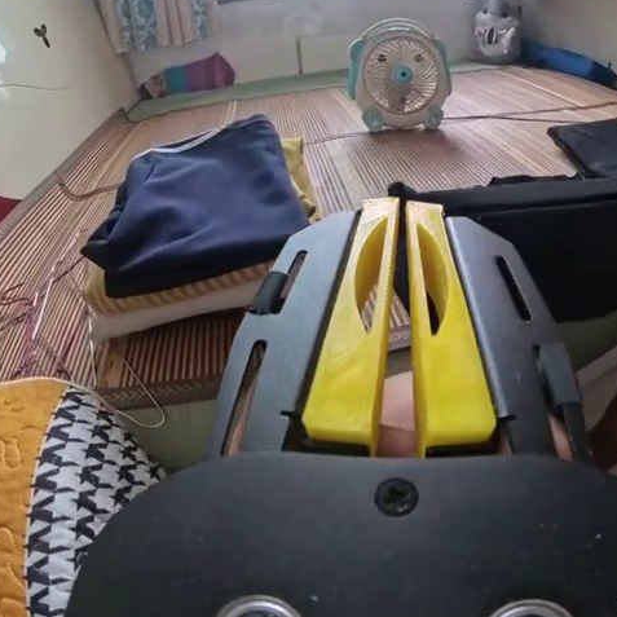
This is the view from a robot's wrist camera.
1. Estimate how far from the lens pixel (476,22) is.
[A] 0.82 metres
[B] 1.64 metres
B
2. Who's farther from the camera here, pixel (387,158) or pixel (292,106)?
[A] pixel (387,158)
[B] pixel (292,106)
B
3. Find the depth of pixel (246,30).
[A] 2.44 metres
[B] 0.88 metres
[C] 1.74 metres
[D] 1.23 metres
C
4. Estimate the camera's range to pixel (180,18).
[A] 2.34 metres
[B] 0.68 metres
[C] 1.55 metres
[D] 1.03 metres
C
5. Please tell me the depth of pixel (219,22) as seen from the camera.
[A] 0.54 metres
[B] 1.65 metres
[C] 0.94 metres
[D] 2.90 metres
B
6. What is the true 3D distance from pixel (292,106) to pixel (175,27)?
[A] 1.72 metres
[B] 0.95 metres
B
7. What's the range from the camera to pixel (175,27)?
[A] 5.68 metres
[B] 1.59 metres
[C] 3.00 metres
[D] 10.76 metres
B
